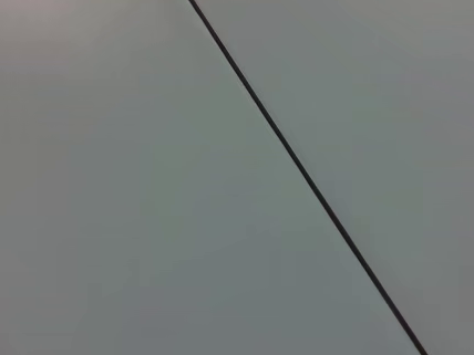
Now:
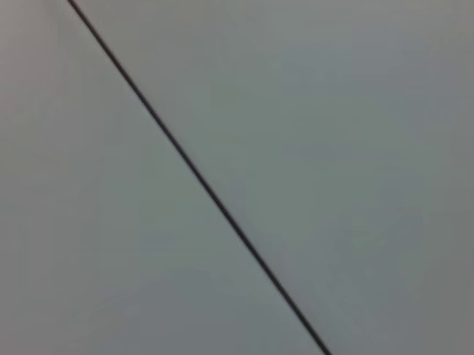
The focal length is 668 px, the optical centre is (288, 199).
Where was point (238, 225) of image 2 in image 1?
[345, 229]
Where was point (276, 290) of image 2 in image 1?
[381, 300]
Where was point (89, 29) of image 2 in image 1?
[204, 21]
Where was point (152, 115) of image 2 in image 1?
[263, 112]
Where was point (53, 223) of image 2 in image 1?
[166, 218]
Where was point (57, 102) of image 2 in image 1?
[172, 96]
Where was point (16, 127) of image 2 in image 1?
[133, 120]
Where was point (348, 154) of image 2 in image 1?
[463, 160]
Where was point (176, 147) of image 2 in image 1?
[285, 146]
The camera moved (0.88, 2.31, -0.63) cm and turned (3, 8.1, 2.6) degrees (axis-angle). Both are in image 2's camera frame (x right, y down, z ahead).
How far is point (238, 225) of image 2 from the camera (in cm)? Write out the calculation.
Same point in image 1: (345, 229)
Lens distortion: small
Corrected for the turn = (345, 229) rotated by (-3, -8.1, -2.6) degrees = (253, 264)
Shift in y = 264 - 225 = 39 px
Pixels from centre = 264 - 199 = 65 px
Depth = (focal length · move down - pixels from centre · move ahead) / shift = (668 · 2.31 - 65 · (-0.63)) / 39 = (1543.08 - (-40.95)) / 39 = 1584.03 / 39 = 40.6 cm
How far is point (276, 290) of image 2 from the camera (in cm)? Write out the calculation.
Same point in image 1: (381, 300)
Lens distortion: small
Corrected for the turn = (381, 300) rotated by (-3, -8.1, -2.6) degrees = (292, 333)
Shift in y = 333 - 290 = 43 px
Pixels from centre = 333 - 199 = 134 px
Depth = (focal length · move down - pixels from centre · move ahead) / shift = (668 · 2.31 - 134 · (-0.63)) / 43 = (1543.08 - (-84.42)) / 43 = 1627.5 / 43 = 37.8 cm
